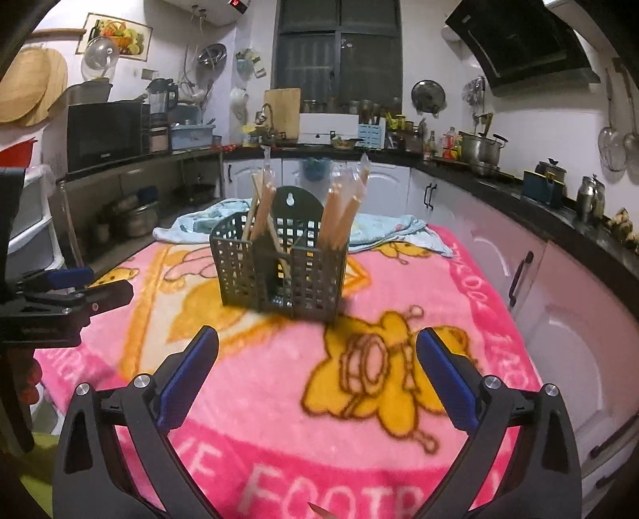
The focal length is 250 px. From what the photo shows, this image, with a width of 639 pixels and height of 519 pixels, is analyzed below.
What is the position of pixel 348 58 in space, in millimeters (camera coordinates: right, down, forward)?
(280, -1810, 1605)

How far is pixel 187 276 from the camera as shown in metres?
0.408

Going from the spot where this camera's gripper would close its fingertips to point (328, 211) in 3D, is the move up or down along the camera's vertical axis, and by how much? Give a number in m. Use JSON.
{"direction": "up", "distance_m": 0.087}

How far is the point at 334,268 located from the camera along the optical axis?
27.8cm

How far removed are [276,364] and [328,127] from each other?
199.6 cm

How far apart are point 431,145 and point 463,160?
0.715 metres

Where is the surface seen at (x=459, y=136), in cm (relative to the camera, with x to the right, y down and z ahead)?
(101.9, -89.8, 137.5)

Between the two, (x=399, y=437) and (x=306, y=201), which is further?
(x=306, y=201)

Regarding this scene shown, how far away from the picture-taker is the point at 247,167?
151.4 cm

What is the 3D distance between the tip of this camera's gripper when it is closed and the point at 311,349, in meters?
0.161

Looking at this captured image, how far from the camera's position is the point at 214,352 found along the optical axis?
10.4cm

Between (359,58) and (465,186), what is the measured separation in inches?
71.50

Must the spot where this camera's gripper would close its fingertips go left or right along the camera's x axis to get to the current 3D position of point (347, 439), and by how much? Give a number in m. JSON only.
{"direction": "right", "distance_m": 0.025}

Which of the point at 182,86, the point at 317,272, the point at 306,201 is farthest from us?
the point at 182,86

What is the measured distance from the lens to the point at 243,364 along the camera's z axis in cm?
25.0

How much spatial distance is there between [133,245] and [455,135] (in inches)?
79.22

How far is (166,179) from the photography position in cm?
141.2

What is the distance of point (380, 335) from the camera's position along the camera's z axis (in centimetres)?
29.8

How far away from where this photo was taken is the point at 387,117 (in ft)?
5.470

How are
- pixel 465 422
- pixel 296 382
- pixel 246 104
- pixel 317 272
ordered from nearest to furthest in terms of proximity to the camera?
pixel 465 422 < pixel 296 382 < pixel 317 272 < pixel 246 104

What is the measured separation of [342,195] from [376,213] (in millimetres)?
1388

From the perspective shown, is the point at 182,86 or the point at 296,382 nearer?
the point at 296,382

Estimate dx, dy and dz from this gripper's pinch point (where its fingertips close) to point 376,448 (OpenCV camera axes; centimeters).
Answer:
(5.1, 12.7, 3.6)

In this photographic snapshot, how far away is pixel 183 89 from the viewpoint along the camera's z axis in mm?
1280

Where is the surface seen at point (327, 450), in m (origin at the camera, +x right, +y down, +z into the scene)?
(0.009, 0.162, 0.165)

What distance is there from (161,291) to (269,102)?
197.0 cm

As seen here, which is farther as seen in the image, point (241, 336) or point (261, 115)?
point (261, 115)
